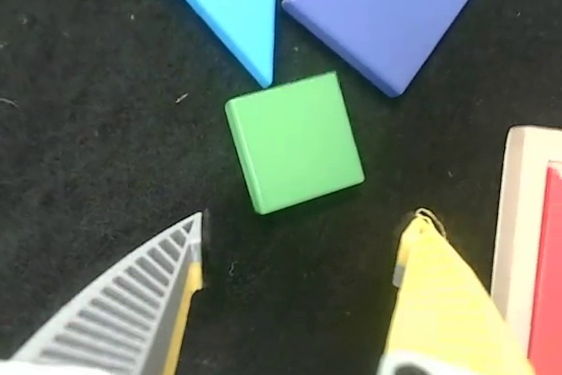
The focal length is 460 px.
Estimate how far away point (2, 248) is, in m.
0.134
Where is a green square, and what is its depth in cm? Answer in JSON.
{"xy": [290, 129], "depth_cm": 13.9}
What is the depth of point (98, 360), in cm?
8.3
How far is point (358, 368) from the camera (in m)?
0.152
